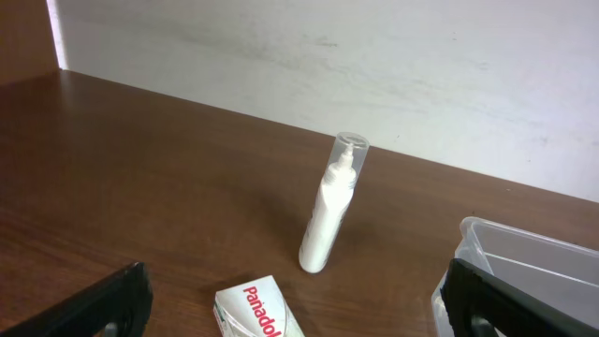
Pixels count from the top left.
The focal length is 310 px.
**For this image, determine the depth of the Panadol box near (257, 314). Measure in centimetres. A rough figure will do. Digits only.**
23

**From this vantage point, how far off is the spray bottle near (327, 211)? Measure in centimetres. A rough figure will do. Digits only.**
27

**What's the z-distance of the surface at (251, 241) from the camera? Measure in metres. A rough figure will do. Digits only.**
0.33

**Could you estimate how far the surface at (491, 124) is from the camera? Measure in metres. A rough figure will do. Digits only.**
0.58

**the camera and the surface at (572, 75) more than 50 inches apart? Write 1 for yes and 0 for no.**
0

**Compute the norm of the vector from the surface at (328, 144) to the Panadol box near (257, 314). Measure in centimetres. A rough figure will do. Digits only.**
41

